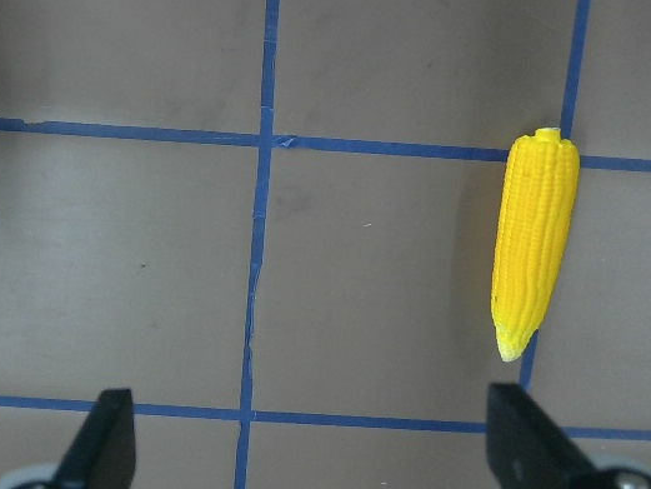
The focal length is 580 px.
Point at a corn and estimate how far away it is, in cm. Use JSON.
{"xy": [540, 188], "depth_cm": 42.2}
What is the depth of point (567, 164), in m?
0.420
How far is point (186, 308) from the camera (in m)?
0.485
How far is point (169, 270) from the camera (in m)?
0.478
